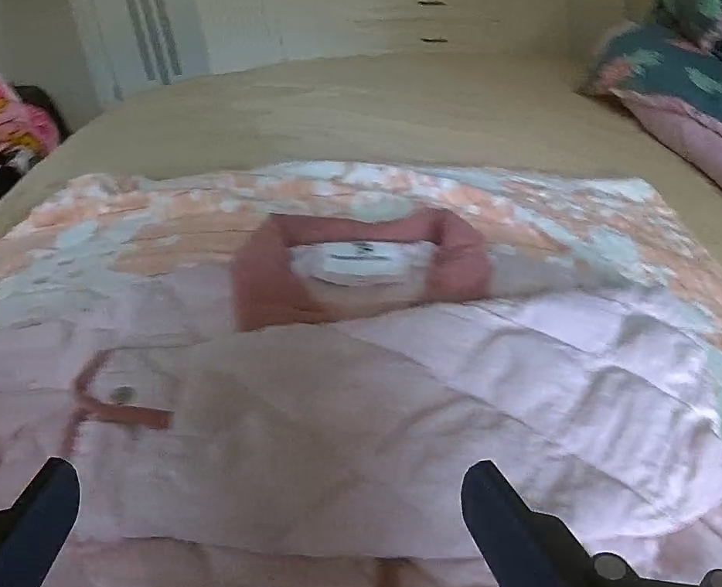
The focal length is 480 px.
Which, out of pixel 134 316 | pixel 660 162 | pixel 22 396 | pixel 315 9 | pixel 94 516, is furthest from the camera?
pixel 315 9

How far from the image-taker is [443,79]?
3.749 feet

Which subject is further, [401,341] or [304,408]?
[401,341]

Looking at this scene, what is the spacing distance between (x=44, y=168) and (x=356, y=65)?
0.94 m

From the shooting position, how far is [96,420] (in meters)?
0.25

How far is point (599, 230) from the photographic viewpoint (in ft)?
1.70

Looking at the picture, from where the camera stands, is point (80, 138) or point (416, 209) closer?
point (416, 209)

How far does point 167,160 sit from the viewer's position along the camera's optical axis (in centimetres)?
79.0

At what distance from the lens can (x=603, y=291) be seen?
0.34m

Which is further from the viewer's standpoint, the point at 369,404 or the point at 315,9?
the point at 315,9

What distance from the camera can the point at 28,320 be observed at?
420mm

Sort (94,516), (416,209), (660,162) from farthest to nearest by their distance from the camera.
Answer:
(660,162) → (416,209) → (94,516)

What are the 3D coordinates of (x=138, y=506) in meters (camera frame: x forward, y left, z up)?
(0.221, 0.119, -0.118)

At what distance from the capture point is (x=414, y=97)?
1.00 meters

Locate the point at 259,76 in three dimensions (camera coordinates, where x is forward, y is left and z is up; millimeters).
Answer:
(1345, 288, 682)

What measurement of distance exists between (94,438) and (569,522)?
273 mm

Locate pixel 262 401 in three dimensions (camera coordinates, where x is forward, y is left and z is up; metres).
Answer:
(0.260, 0.055, -0.061)

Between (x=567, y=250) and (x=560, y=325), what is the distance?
208mm

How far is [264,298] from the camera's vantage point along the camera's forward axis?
377 mm

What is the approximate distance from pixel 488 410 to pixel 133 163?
798 millimetres

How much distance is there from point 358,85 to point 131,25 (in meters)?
2.34

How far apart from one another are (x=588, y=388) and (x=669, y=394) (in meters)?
0.06

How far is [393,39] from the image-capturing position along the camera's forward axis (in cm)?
223.7
